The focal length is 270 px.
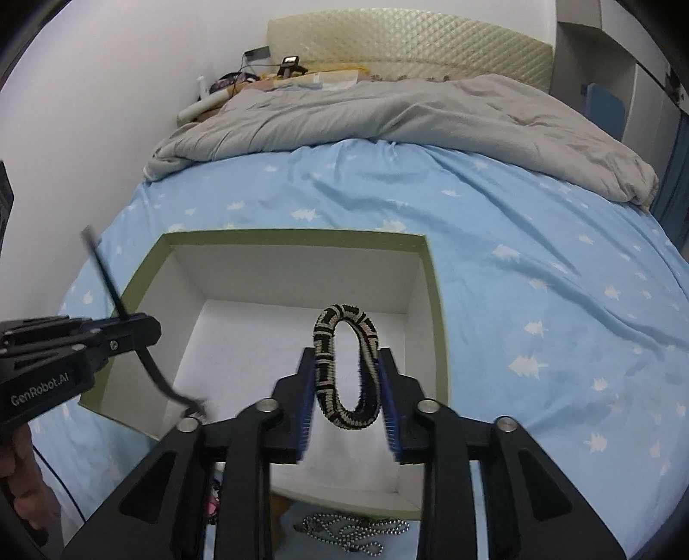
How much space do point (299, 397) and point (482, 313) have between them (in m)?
0.23

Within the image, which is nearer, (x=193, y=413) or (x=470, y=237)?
(x=193, y=413)

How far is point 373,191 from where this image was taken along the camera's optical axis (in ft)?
1.27

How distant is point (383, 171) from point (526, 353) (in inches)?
14.14

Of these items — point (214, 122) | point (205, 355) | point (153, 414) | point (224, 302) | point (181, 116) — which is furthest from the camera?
point (181, 116)

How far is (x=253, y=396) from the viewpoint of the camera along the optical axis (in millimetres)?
218

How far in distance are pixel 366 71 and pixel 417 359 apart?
4.934 feet

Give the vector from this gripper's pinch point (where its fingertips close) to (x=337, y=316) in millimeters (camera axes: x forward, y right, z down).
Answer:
(-11, -3, -23)

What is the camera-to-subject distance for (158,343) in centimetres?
20.5

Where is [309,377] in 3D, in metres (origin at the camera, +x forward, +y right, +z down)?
(0.095, -0.012, 0.034)

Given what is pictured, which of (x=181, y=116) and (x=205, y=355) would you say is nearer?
(x=205, y=355)

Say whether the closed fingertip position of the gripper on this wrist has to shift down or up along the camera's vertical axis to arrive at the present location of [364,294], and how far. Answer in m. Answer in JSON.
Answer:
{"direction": "up", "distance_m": 0.030}

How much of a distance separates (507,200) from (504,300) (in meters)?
0.21

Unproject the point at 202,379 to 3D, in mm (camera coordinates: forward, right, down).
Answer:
(228, -140, 93)

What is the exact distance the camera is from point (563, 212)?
35.2 cm

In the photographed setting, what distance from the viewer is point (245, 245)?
0.684ft

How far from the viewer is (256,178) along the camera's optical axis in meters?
0.46

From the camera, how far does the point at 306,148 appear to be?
20.35 inches

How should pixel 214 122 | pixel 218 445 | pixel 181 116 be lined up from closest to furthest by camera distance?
pixel 218 445, pixel 214 122, pixel 181 116

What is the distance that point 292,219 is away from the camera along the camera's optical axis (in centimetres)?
36.6

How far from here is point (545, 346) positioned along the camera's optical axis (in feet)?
0.71

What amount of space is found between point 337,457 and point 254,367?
11.3cm

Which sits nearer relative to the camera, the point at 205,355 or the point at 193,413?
the point at 193,413

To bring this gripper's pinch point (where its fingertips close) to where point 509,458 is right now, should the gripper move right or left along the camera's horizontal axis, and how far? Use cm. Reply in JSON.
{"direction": "right", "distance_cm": 4.3}

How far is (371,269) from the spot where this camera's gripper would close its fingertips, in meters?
0.10

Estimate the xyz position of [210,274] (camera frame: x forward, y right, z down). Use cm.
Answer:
(24.5, -13.4, -1.3)

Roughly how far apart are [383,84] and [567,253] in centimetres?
92.6
